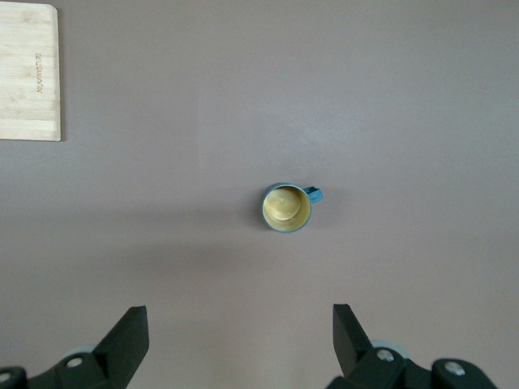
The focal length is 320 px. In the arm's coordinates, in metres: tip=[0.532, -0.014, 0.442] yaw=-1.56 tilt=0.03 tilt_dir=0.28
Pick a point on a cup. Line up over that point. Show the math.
Cup: at (287, 203)
Where the gripper would land: (255, 205)
Error right in the image ≈ 0.061 m
Error up in the image ≈ 0.006 m
Image right, in the arm's axes = (cos(yaw), sin(yaw)) = (cos(-1.56), sin(-1.56)) = (0.011, -1.000)
Image up, in the arm's axes = (-sin(yaw), cos(yaw)) = (1.000, 0.011)
Move = error right * image right + error up * image up = 0.061 * (0.011, -1.000) + 0.006 * (1.000, 0.011) = (0.007, -0.061) m
Target = tip + move = (0.532, -0.014) + (0.007, -0.061) = (0.539, -0.075) m
Length of the move = sqrt(0.007^2 + (-0.061)^2) = 0.061 m
Lined up to begin with (within 0.02 m)? 0.061 >= 0.02, so no
